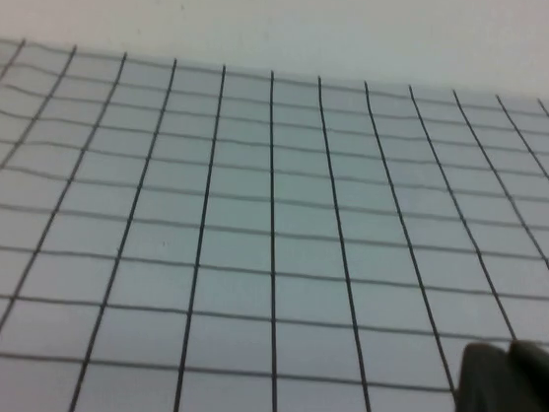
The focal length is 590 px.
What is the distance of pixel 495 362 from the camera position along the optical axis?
0.105m

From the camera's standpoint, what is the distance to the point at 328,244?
0.429 meters

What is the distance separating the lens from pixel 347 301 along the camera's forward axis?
1.272 feet

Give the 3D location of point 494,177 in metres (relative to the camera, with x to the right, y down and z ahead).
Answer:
(0.202, -0.026, 0.555)

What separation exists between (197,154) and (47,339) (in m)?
0.212

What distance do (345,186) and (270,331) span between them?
0.174 meters

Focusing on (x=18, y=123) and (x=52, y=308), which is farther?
(x=18, y=123)

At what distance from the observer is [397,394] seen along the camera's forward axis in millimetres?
337

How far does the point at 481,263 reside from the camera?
0.449 m

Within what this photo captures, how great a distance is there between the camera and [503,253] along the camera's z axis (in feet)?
1.525

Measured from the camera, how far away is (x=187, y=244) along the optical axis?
0.409 meters

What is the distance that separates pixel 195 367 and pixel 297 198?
178 mm

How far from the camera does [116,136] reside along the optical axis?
490mm

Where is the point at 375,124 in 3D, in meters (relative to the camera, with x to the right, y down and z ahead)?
(0.098, -0.079, 0.583)

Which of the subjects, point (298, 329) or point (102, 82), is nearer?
point (298, 329)

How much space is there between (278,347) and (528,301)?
0.642ft

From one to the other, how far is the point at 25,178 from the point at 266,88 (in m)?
0.261

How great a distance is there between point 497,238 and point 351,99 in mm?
216

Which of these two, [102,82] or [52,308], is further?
[102,82]

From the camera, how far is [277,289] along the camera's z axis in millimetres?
384

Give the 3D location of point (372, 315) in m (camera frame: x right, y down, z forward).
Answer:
(0.063, 0.071, 0.382)
